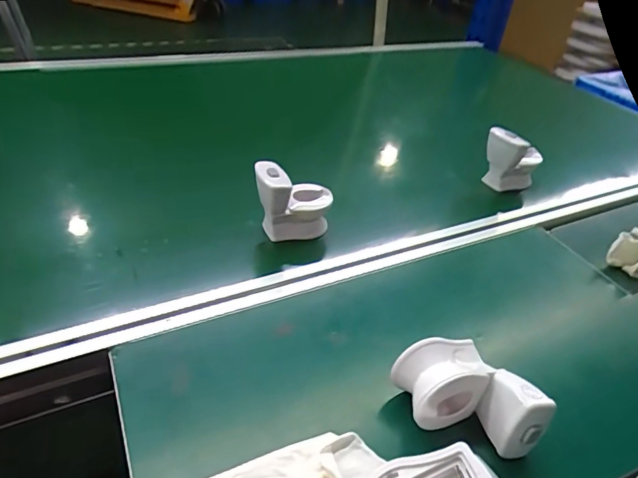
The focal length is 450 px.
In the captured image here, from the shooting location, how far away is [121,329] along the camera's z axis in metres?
0.450

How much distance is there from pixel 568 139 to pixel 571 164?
10.4 centimetres

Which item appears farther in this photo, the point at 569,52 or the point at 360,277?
the point at 569,52

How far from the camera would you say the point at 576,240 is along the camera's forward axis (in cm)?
71.1

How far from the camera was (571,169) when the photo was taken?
73.33 inches

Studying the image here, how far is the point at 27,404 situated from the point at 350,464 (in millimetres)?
316

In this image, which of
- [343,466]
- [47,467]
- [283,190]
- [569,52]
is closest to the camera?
[343,466]

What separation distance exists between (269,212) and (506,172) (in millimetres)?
403

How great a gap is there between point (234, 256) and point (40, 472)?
59.5cm

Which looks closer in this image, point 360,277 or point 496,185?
point 360,277

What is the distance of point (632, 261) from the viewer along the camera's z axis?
1.975 ft

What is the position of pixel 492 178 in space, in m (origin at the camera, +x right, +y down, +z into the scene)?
(0.291, -0.102, 0.757)

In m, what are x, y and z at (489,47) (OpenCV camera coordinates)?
(0.695, -0.781, 1.844)

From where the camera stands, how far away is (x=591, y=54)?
2208 mm

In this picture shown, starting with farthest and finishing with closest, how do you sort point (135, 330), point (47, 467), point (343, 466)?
point (47, 467) > point (135, 330) > point (343, 466)

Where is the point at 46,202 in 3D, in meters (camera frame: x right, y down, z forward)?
(-0.696, -0.092, 1.153)

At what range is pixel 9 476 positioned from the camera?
0.830m

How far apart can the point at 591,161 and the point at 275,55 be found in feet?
4.615

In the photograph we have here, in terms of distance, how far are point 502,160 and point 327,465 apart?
55.2cm

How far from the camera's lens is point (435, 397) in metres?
0.373

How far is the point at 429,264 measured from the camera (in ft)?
1.986

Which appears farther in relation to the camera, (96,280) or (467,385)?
(96,280)

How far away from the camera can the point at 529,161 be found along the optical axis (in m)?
0.747
